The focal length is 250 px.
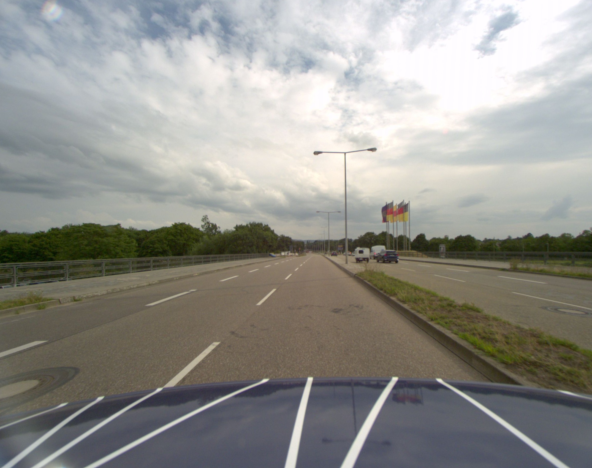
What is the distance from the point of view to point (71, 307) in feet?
29.6

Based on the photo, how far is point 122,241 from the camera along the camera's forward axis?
69496 mm

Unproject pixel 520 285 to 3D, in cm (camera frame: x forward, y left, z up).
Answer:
(1140, -1096, -247)

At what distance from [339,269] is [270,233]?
1856 inches

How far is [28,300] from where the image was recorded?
8.42 meters

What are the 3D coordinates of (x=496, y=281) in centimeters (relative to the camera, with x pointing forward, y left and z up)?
(1298, -1107, -257)

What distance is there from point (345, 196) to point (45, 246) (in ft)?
285

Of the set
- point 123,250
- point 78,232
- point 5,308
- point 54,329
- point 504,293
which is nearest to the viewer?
point 54,329

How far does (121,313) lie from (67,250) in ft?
250

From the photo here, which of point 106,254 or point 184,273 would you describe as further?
point 106,254

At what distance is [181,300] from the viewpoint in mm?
9293

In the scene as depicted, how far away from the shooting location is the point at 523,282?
40.7 ft

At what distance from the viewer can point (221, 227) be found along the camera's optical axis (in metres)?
76.3

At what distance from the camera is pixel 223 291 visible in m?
10.9

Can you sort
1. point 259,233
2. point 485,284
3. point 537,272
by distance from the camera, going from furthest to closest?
point 259,233 > point 537,272 > point 485,284

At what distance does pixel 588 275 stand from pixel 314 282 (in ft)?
47.8

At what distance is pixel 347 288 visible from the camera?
10.5 meters

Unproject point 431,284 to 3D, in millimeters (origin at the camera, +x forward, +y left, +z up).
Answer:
(11277, -6419, -2384)

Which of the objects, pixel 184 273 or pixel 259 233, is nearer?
pixel 184 273

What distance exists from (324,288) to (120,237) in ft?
249

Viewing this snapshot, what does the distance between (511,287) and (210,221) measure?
74.5 m

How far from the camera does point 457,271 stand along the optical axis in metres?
19.1
